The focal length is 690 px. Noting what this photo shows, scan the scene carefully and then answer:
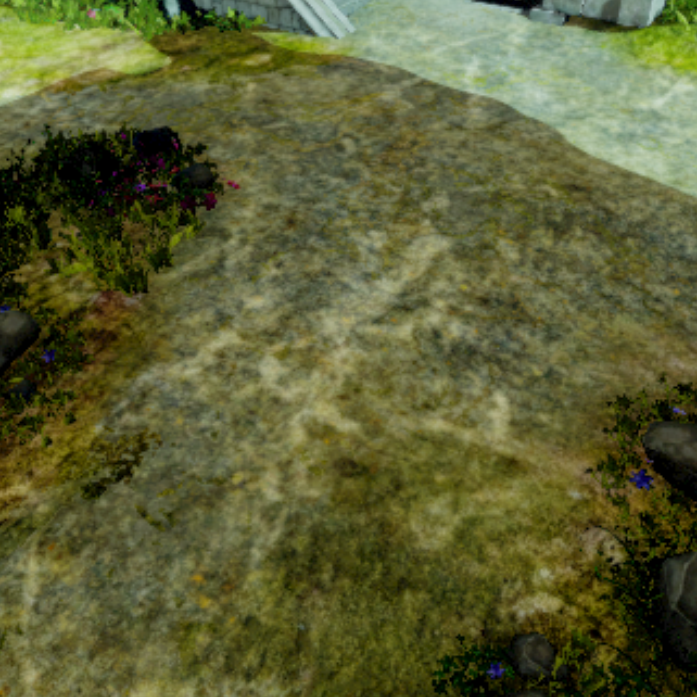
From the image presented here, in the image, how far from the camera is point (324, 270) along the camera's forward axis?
6231 mm

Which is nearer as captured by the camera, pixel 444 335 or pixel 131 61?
pixel 444 335

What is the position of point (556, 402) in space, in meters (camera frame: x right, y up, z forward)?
(1.55, -0.37, 5.23)

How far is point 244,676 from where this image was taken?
3.77 meters

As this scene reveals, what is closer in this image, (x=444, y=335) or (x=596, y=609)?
(x=596, y=609)

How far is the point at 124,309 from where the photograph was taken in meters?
5.90

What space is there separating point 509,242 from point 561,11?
19.8ft

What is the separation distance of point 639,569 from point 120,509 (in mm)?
3133

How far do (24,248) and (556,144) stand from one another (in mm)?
5823

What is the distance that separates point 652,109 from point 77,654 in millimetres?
8346

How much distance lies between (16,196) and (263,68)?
13.9 ft

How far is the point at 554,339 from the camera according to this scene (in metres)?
5.73

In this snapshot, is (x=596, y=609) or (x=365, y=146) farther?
(x=365, y=146)

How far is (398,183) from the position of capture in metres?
7.30

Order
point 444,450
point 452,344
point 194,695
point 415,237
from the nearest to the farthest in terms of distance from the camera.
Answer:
point 194,695 < point 444,450 < point 452,344 < point 415,237

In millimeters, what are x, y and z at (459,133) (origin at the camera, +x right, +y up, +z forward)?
(1325, 2600, 8094)

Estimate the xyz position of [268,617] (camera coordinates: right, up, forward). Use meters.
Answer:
(-0.44, -1.46, 3.98)

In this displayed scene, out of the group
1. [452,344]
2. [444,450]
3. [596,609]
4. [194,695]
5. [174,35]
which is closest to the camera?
[194,695]

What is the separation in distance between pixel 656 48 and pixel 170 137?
7.12 m

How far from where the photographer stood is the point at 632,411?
16.4 feet

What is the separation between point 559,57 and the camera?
9.73m

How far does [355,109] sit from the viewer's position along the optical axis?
863 cm

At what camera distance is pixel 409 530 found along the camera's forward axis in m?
4.35
